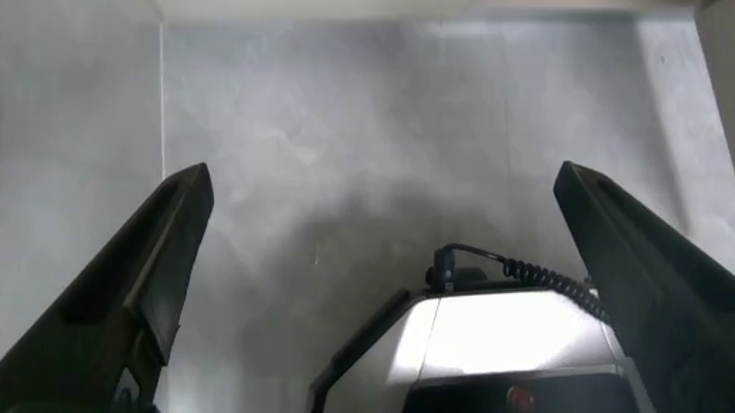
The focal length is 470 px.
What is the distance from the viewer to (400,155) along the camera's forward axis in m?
0.770

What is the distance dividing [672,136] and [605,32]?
22.0 cm

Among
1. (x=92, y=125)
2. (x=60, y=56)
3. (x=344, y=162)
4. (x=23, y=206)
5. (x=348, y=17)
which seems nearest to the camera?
(x=23, y=206)

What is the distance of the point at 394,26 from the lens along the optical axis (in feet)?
2.540

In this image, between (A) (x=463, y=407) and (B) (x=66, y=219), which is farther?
(A) (x=463, y=407)

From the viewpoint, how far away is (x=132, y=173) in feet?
1.932

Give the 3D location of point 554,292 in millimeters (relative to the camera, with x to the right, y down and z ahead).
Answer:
(206, 95, 524)

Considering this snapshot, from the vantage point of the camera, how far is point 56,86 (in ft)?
1.352

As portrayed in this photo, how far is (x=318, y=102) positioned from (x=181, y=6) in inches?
9.98

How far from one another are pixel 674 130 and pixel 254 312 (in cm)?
79.1

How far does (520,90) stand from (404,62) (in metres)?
0.205

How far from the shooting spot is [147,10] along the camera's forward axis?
1.865ft

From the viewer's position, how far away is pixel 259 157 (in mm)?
734

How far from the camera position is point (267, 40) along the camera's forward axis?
741mm

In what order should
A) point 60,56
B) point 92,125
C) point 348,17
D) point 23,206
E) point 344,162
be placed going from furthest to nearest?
point 344,162 > point 348,17 > point 92,125 > point 60,56 > point 23,206

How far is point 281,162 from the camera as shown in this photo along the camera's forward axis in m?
0.740

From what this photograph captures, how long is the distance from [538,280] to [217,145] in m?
0.504

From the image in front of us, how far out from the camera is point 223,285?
28.28 inches

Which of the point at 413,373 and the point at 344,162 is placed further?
the point at 344,162

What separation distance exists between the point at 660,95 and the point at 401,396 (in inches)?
27.98

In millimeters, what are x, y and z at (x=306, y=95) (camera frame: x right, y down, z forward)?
(-101, -180, 748)

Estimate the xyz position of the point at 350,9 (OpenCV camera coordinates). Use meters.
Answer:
(-0.024, -0.260, 0.608)

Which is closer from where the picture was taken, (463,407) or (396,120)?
(463,407)
